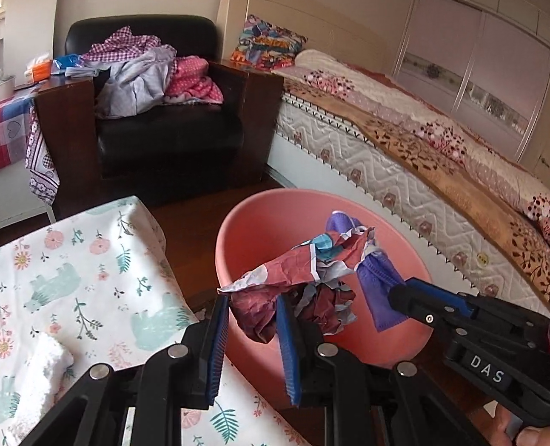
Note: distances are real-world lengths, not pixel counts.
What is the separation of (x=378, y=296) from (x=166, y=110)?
949mm

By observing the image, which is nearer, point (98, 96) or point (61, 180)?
point (61, 180)

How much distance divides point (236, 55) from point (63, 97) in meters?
1.04

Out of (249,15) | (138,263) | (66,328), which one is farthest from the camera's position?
(249,15)

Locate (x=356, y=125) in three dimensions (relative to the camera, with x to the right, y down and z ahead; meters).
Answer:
(0.286, -0.339, 0.833)

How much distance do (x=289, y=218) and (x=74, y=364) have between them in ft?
0.91

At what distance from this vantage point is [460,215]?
636mm

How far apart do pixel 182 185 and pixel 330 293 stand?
0.95 metres

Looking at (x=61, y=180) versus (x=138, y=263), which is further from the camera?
(x=61, y=180)

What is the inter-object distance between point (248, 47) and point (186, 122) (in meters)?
0.75

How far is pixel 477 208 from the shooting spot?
0.60 meters

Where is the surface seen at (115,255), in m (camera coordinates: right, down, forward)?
(-0.154, 0.031, 0.218)

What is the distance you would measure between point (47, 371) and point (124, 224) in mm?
165

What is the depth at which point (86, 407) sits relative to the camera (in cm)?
4.3

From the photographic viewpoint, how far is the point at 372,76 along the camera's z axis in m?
1.50

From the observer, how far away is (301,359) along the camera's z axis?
0.07 metres

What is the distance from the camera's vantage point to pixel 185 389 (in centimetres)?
6.0

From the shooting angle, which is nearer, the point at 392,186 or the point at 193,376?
the point at 193,376

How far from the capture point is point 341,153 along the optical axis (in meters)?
0.92

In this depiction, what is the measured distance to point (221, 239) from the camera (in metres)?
0.21

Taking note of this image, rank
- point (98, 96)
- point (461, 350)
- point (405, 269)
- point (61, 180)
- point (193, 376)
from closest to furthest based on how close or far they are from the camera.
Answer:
point (193, 376)
point (461, 350)
point (405, 269)
point (61, 180)
point (98, 96)

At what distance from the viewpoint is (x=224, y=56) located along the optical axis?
126.6 cm

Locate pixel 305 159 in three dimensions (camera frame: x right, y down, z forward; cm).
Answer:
(12.9, -26.3, 106.8)
